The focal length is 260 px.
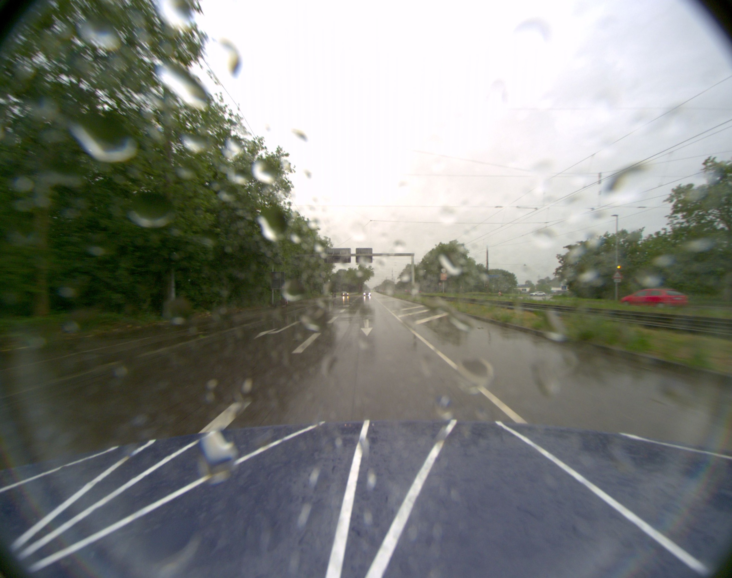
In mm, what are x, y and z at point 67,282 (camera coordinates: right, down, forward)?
(-9739, -320, 8332)

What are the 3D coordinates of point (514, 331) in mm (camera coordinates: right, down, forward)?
(5123, 1389, 8950)

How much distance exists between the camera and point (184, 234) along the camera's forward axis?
1164 centimetres

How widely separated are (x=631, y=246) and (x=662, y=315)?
43534 millimetres

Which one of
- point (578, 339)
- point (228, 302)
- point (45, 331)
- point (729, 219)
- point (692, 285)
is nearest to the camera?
point (578, 339)

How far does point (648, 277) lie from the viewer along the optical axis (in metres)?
35.9

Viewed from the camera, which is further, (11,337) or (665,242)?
(665,242)

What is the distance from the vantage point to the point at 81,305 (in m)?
9.16

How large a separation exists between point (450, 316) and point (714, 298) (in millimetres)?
32228

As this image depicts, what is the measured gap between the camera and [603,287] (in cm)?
4125

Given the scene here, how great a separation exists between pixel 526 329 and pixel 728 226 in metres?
31.5

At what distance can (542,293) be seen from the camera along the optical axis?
258 ft

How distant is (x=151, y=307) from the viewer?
14.4 m

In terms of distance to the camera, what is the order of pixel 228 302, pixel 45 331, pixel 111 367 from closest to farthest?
pixel 111 367 < pixel 45 331 < pixel 228 302

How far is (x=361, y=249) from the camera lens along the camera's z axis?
3492 cm

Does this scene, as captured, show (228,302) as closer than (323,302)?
Yes

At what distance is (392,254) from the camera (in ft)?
111

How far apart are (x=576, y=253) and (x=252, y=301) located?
61.9 metres

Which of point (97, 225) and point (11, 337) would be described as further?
point (97, 225)

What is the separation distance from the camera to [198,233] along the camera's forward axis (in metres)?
12.2

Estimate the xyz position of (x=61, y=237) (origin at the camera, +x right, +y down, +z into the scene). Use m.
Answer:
(-10.95, -1.94, 9.21)

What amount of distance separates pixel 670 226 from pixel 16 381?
1649 inches

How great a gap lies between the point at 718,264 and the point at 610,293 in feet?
73.3
